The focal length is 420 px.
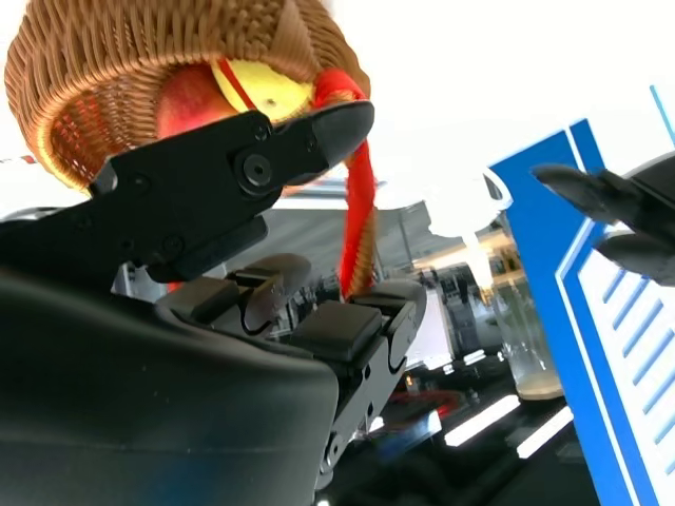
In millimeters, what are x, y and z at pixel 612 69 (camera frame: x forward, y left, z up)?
(433, -286, 197)

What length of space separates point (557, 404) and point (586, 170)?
146.92 inches

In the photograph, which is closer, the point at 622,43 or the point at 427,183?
the point at 622,43

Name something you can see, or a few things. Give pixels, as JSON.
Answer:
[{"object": "handle", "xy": [352, 211]}]

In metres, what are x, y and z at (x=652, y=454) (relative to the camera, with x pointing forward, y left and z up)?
(0.910, -0.690, -0.441)

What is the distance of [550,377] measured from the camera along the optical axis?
128.3 cm

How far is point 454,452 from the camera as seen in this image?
3.708 meters

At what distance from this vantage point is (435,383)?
501.1 centimetres

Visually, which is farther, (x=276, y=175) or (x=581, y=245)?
(x=581, y=245)

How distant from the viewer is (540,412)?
3.995 meters

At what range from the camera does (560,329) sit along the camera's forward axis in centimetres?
106.2

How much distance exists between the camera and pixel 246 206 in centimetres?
8.6

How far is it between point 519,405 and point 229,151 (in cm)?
471.6

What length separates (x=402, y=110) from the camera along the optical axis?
1.365ft

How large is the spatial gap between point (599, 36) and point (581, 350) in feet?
2.852

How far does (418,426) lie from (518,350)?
2.967 m

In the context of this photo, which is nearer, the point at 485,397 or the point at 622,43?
the point at 622,43

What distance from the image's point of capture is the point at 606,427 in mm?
978
